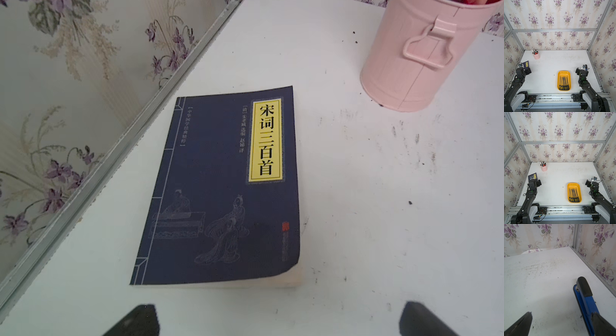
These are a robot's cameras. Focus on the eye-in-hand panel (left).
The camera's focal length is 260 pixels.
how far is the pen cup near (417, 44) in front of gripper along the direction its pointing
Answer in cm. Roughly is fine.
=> 19 cm.
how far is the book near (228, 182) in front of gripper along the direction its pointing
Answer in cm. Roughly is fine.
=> 14 cm.
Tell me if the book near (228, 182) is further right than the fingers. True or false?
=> False.
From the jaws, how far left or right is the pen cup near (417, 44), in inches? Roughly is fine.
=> Right by 5 in.
